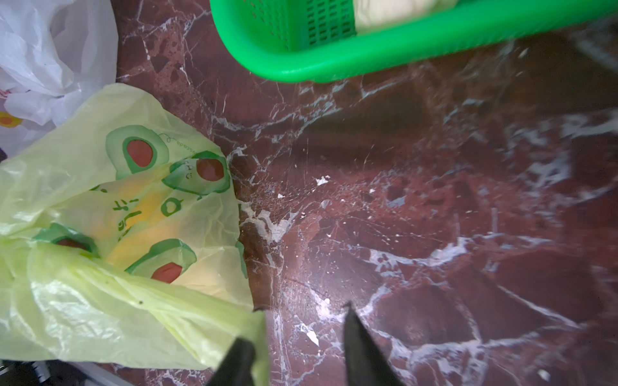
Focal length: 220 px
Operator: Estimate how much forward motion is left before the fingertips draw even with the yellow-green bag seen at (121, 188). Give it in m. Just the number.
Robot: 0.084
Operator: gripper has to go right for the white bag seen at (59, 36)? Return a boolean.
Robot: False
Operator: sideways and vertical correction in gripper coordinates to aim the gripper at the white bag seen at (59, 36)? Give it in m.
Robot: left 0.254, up 0.124
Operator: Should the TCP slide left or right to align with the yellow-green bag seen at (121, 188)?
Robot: left
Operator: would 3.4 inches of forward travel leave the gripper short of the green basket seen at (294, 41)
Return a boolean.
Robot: True
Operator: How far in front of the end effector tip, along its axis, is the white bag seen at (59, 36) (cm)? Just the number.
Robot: 20.4
